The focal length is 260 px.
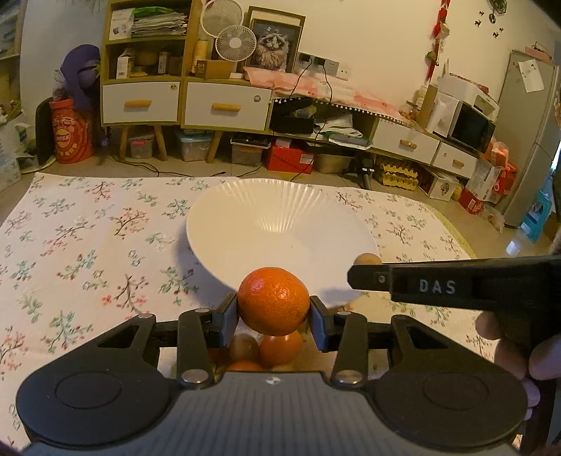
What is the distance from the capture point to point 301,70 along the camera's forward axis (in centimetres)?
114.2

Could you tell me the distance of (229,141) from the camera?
117.4cm

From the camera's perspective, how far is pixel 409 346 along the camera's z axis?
0.069 metres

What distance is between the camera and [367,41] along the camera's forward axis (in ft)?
3.469

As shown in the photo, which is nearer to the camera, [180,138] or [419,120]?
[180,138]

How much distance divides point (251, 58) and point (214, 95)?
35.2 centimetres

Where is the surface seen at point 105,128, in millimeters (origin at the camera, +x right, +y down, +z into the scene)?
(-800, -534, 984)

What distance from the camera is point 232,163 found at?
121.3 centimetres

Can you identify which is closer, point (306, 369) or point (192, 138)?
point (306, 369)

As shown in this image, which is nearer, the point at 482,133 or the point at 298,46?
the point at 298,46

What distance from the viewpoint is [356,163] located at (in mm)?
1291

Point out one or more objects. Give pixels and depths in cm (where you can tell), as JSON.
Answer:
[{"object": "tan fruit", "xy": [367, 259]}, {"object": "floral tablecloth", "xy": [88, 246], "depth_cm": 24.8}, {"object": "white bowl", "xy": [245, 225], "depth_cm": 31.0}]

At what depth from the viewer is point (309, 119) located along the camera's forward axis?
1.080 meters

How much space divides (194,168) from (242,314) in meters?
1.105

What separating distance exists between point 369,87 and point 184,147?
1.078m

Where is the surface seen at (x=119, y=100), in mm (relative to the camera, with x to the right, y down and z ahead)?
(-658, -601, 864)

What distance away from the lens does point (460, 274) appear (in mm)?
87

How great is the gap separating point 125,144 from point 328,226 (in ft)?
3.726
